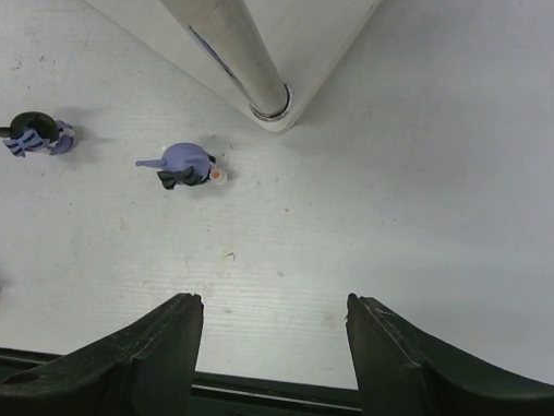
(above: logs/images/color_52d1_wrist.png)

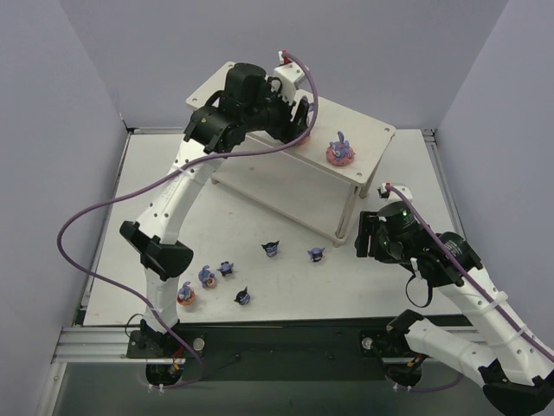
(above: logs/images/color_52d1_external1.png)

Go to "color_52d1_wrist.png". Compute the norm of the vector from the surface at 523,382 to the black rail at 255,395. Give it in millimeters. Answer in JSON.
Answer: {"estimate_mm": 331}
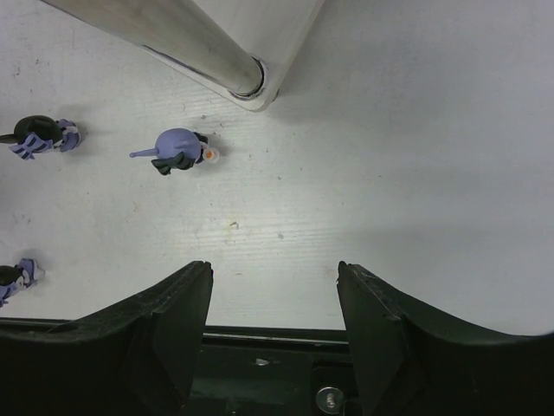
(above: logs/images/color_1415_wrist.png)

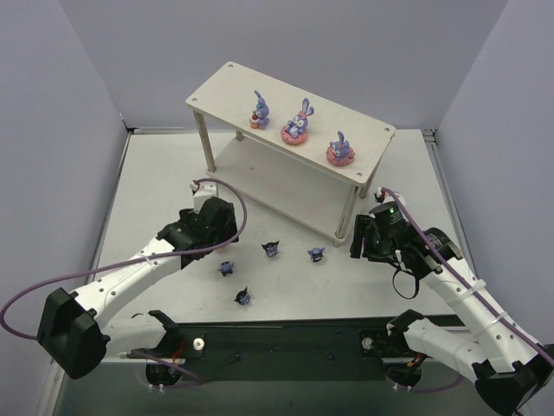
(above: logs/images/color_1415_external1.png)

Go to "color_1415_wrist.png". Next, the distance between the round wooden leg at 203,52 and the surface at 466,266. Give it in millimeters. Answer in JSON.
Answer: {"estimate_mm": 274}
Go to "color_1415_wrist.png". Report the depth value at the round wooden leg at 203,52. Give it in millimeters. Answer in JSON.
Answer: {"estimate_mm": 136}
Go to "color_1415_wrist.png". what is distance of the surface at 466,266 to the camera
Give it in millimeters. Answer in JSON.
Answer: {"estimate_mm": 292}
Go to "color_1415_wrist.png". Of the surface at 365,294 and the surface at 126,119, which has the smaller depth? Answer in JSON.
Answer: {"estimate": "surface at 365,294"}
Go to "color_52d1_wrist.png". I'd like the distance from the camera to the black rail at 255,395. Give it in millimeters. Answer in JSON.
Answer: {"estimate_mm": 366}
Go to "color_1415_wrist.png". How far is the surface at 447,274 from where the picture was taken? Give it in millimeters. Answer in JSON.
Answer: {"estimate_mm": 296}
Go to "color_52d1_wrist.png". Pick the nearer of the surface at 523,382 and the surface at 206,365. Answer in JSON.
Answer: {"estimate": "surface at 523,382"}
